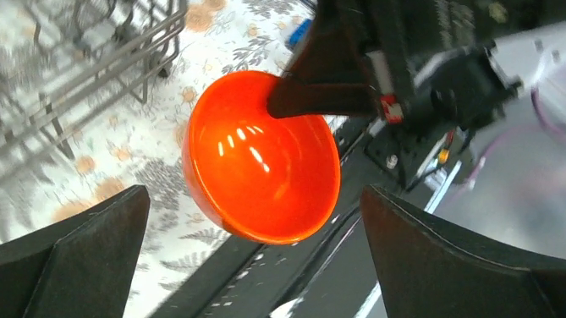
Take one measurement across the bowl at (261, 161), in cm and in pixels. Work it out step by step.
Physical size ~ 10.6 cm
Edge pixels: (196, 104), (324, 222)
Size in the image = sqrt((324 - 196)**2 + (222 - 104)**2) = 174 px
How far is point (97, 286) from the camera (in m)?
0.101
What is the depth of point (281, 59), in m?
0.493
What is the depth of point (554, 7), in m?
0.153
